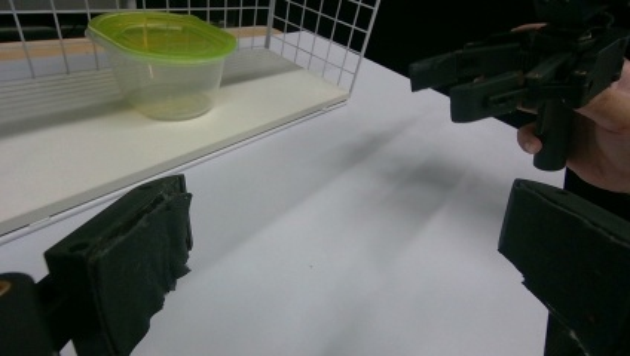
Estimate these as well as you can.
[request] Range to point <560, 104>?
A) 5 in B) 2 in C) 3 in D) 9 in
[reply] D
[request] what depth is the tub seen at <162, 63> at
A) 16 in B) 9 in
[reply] B
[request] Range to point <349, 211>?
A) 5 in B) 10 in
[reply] B
